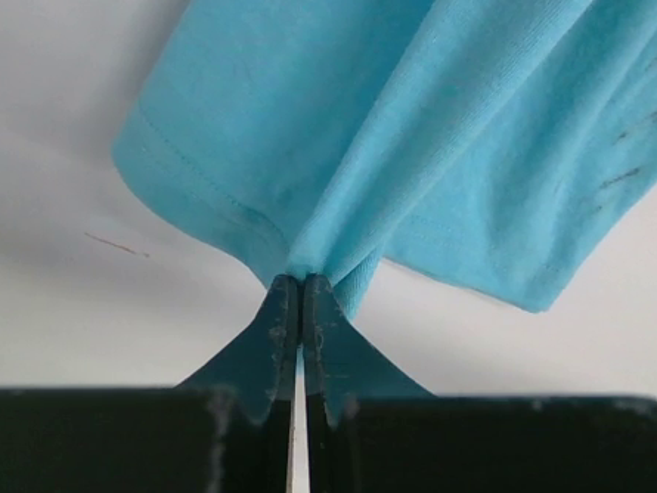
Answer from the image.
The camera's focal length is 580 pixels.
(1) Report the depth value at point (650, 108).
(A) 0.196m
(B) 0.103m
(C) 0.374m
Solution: (A) 0.196m
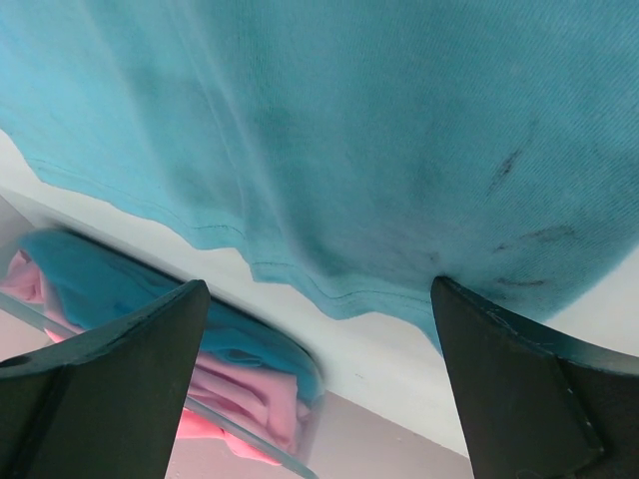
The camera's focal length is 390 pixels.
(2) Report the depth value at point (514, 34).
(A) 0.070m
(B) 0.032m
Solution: (A) 0.070m
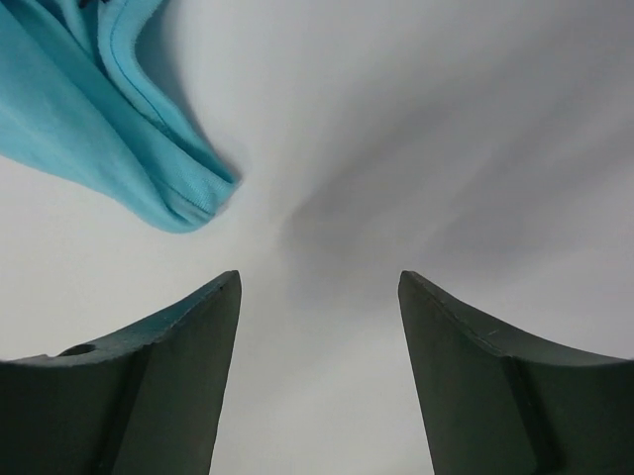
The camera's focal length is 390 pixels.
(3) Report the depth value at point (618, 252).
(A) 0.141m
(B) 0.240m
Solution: (A) 0.141m
